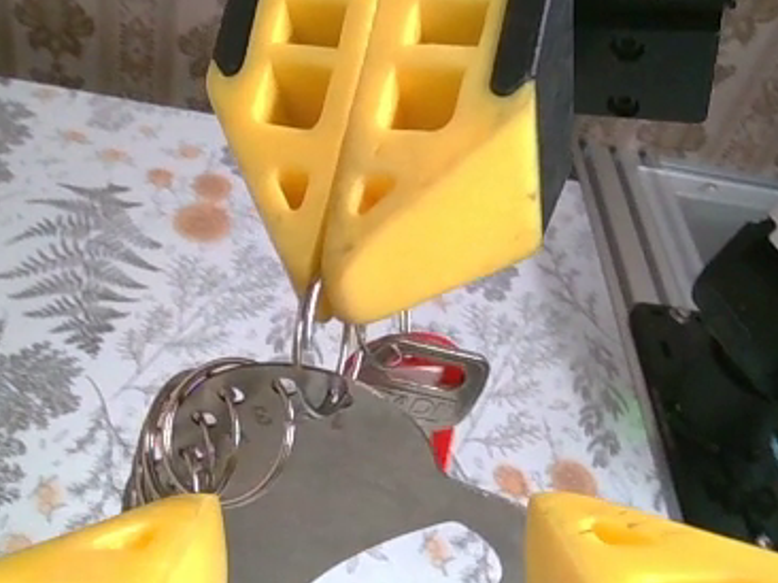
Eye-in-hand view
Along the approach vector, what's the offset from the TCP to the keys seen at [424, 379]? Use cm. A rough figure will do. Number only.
4

